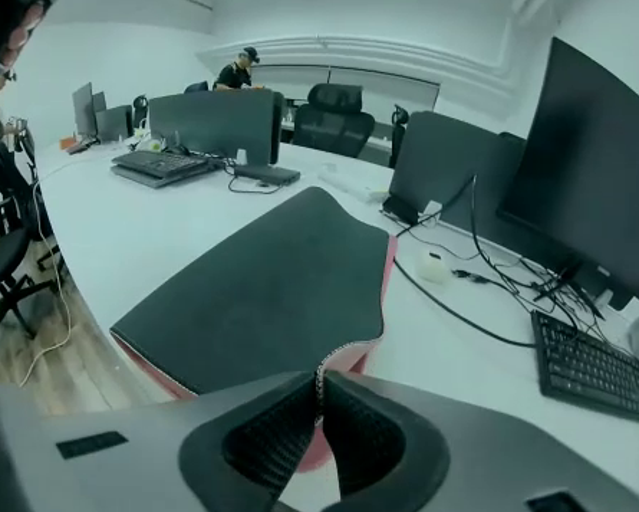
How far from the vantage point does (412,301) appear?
0.278 m

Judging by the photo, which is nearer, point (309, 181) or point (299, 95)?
point (309, 181)

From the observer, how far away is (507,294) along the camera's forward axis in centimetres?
31.7

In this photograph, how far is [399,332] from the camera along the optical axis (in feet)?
0.770

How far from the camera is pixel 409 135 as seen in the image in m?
0.434

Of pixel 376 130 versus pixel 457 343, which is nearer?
pixel 457 343

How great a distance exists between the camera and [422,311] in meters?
0.265

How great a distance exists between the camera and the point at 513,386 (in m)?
0.176

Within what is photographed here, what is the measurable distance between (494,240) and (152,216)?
76.8 cm

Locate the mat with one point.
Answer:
(270, 288)

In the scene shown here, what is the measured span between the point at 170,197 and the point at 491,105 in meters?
3.693

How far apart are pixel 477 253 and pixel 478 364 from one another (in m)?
0.305

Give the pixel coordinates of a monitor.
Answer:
(600, 186)

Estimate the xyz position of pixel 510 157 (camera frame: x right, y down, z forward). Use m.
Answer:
(0.402, -0.213, 0.350)

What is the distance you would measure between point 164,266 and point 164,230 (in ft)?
0.351

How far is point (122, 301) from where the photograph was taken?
204 mm

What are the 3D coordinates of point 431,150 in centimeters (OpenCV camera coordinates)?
(24.8, -23.7, 42.9)

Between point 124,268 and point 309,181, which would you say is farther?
point 309,181

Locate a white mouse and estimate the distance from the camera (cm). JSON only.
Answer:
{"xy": [440, 268], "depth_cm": 30.8}

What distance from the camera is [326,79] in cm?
308.8
